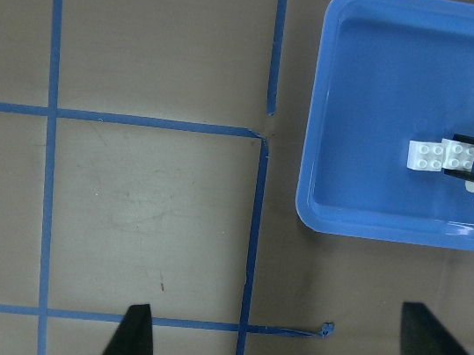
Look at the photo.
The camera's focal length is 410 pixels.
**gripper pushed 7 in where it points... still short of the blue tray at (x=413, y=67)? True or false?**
true

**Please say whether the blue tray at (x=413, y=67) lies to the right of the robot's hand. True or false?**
true

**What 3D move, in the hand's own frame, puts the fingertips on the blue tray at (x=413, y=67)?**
6.9 in right, 5.1 in up, 12.7 in forward

